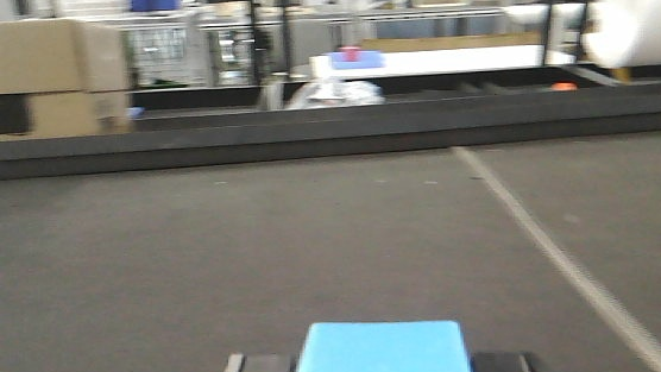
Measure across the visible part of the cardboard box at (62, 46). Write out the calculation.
Real span ≈ 13.1 cm
Edge pixels: (62, 19), (64, 90)
Span in pixels = sqrt((64 - 62)^2 + (90 - 19)^2) = 71 px
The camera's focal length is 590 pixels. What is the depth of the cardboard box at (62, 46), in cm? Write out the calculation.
Distance from the camera = focal length * real span / span in pixels = 590 * 13.1 / 71 = 108.9 cm
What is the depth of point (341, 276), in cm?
77.9
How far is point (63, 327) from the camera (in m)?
0.693
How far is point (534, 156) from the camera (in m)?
1.192
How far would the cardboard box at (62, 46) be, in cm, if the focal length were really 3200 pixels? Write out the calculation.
Distance from the camera = focal length * real span / span in pixels = 3200 * 13.1 / 71 = 590.4 cm
